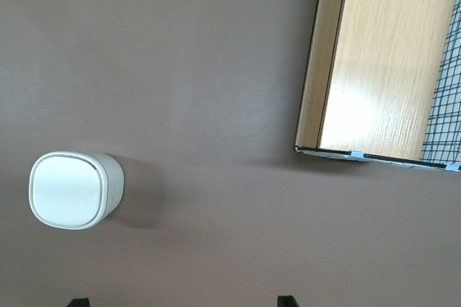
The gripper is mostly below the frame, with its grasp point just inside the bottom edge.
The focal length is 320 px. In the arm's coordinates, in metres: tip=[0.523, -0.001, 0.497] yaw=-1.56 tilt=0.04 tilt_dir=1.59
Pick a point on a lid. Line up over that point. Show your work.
Lid: pixel (66, 192)
Going straight down, the gripper lands at: (213, 179)
Error right in the image ≈ -0.242 m
Error up in the image ≈ -0.002 m
Image right, in the arm's axes = (cos(yaw), sin(yaw)) = (cos(-1.56), sin(-1.56)) = (0.011, -1.000)
Image up, in the arm's axes = (-sin(yaw), cos(yaw)) = (1.000, 0.011)
Move = error right × image right + error up × image up = -0.242 × (0.011, -1.000) + (-0.002) × (1.000, 0.011) = (-0.005, 0.242) m
Target = tip + move = (0.523, -0.001) + (-0.005, 0.242) = (0.518, 0.241) m
Distance to move = √((-0.005)² + 0.242²) = 0.242 m
Lined up to begin with (within 0.02 m)? 0.242 ≥ 0.02, so no
